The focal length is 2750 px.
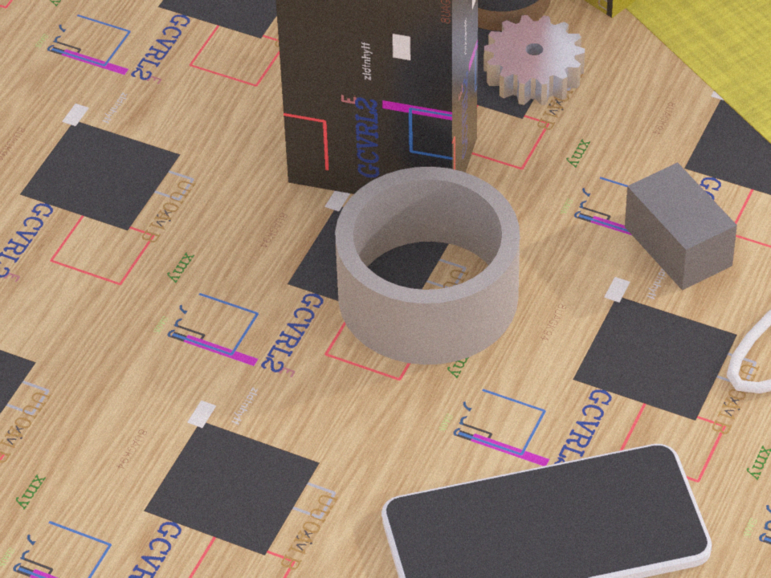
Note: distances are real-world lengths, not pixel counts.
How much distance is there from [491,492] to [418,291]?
0.110 metres

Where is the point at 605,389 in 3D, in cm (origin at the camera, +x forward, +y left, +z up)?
(139.3, -11.2, -5.1)

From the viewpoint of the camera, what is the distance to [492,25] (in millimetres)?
1565

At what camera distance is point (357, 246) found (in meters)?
1.425

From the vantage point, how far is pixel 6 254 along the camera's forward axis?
1462 millimetres

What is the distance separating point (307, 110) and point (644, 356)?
0.219 metres

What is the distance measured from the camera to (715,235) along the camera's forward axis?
4.653 feet

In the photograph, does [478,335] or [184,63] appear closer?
[478,335]

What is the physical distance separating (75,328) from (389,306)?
171 millimetres

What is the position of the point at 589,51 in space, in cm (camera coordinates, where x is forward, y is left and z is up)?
(155.5, -11.5, 13.4)

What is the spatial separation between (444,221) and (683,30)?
21.1 cm

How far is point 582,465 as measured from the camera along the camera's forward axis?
135.2cm

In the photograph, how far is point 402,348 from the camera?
140.0 cm

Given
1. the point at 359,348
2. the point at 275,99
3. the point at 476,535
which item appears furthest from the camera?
the point at 275,99

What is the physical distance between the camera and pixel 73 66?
5.103 feet

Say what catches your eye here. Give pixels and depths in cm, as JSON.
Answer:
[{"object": "gear", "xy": [534, 59], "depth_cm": 152.8}]

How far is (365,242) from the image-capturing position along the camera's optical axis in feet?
4.707

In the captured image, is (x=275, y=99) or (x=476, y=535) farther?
(x=275, y=99)
